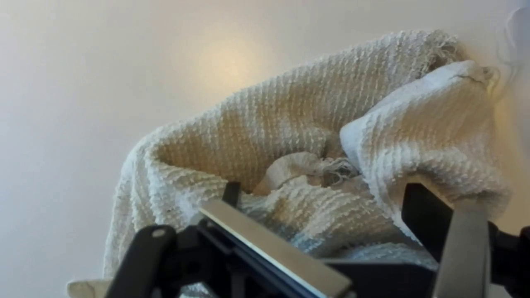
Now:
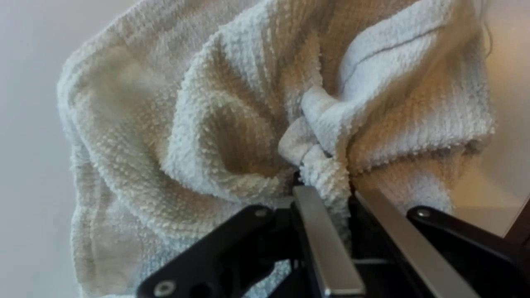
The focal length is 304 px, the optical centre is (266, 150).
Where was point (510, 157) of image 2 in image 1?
out of view
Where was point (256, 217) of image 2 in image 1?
on the gripper
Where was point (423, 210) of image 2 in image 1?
on the gripper
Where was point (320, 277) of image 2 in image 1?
on the gripper
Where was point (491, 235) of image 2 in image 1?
on the gripper
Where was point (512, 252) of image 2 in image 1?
on the gripper
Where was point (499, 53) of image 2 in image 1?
out of view
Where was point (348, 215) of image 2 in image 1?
out of view
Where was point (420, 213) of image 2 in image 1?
on the gripper
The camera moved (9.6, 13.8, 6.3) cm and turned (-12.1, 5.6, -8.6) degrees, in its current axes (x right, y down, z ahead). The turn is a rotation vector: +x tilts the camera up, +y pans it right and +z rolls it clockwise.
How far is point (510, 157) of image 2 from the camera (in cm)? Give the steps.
In image 1: out of view, so can't triangulate
Depth by eye ≈ 17.0 cm
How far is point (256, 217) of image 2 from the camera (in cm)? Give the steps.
In image 1: it moves with the camera, so can't triangulate
Depth by eye ≈ 10.8 cm
